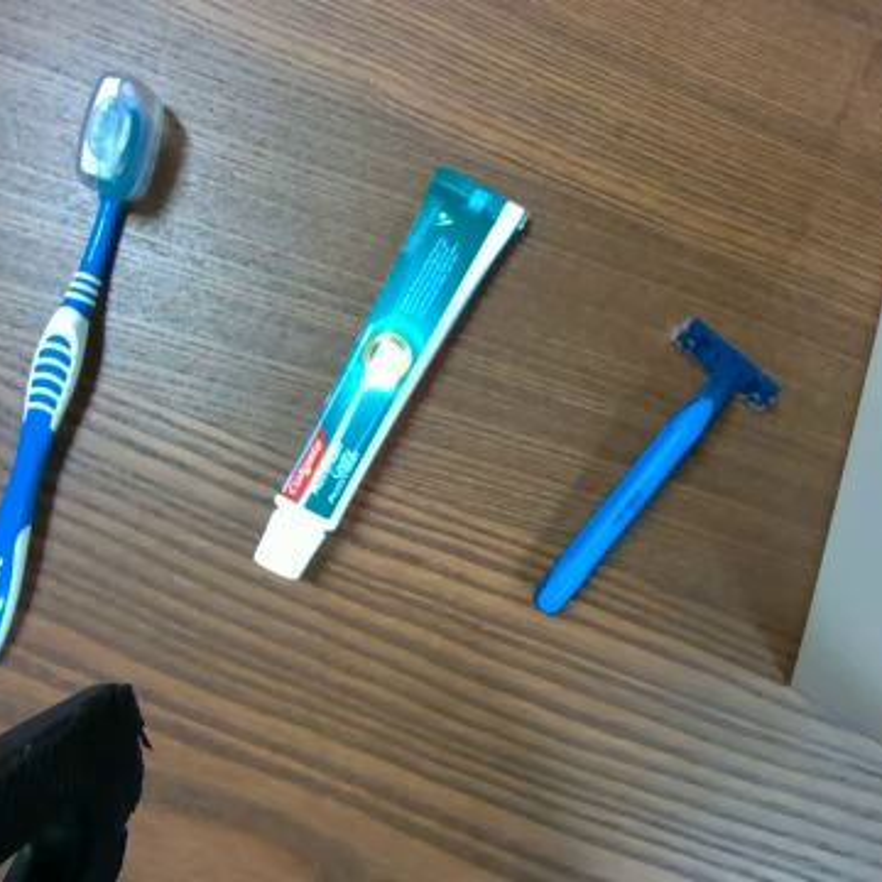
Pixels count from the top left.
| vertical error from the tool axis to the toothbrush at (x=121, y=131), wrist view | 5.2 cm up. |
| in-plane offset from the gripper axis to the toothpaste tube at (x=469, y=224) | 1.9 cm to the left and 2.2 cm up. |
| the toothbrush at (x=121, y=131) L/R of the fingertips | Left. |
